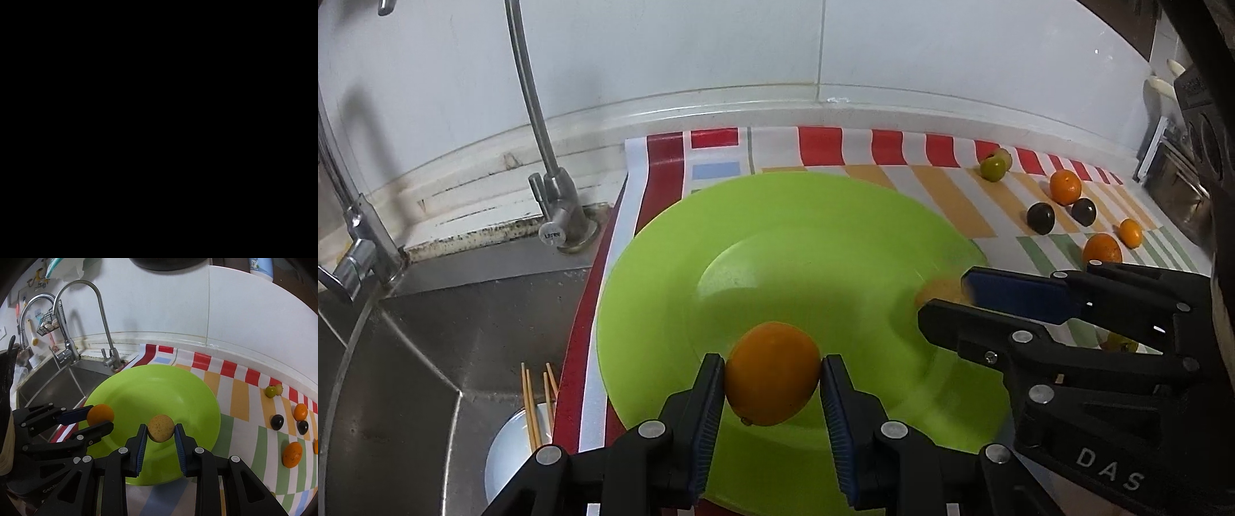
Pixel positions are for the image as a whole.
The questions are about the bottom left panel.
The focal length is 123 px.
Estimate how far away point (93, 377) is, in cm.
32.2
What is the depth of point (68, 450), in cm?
7.5
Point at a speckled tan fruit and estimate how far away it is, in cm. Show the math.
Location: (161, 428)
Edges: (160, 414), (162, 442)
Size in pixels = sqrt((162 - 160)^2 + (442 - 414)^2) = 28 px
Real size: about 2.7 cm
Distance from the camera = focal length * real size / size in pixels = 123 * 2.7 / 28 = 11.9 cm
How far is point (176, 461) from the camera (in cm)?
12.5
